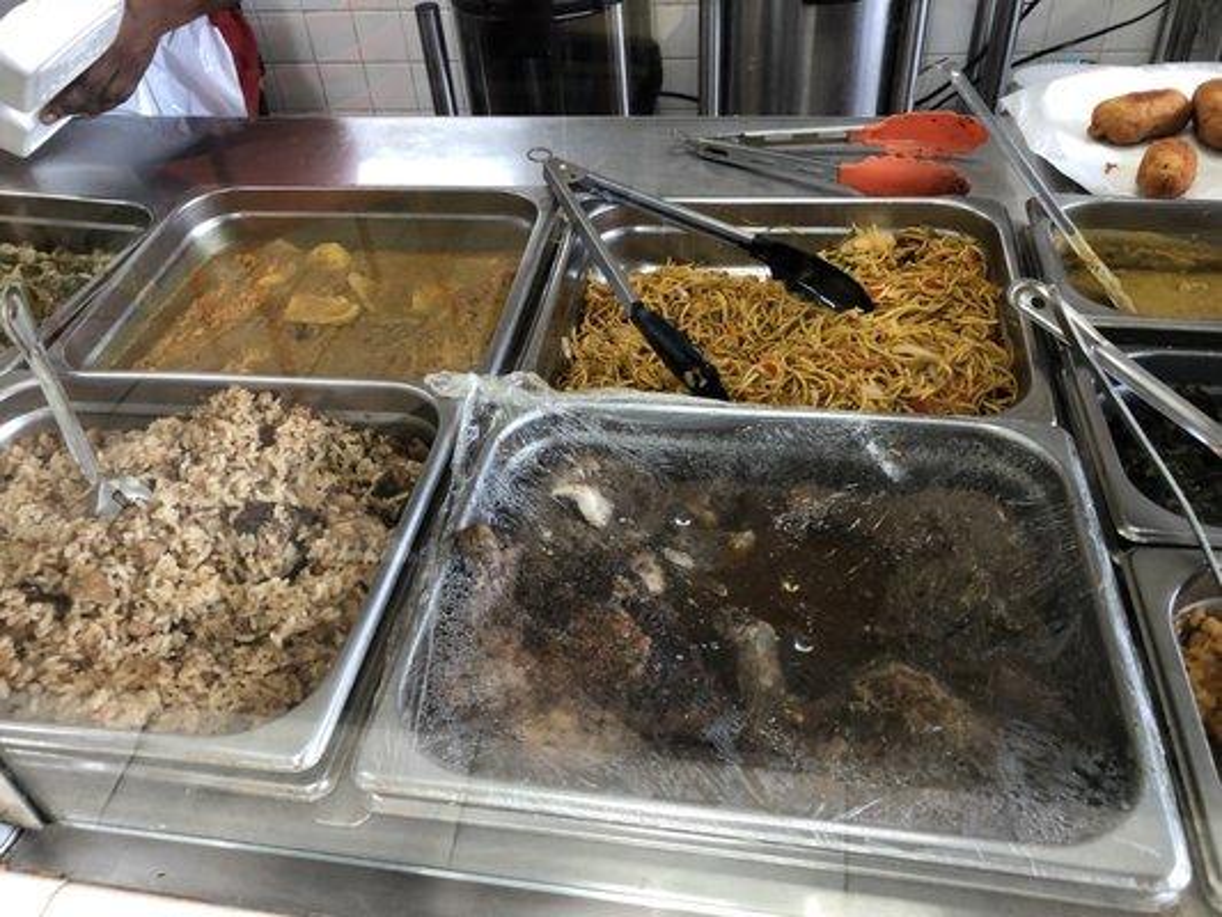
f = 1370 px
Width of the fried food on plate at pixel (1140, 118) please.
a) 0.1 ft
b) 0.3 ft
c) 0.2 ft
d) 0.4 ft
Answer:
c
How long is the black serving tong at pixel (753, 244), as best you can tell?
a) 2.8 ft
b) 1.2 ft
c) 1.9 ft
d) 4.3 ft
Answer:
b
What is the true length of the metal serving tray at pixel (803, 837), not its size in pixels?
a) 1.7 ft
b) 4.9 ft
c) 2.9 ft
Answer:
a
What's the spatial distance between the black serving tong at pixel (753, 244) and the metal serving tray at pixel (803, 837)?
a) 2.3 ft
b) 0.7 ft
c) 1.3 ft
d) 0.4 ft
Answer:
a
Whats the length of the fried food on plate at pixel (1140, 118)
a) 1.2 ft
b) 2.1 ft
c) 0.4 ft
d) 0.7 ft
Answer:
c
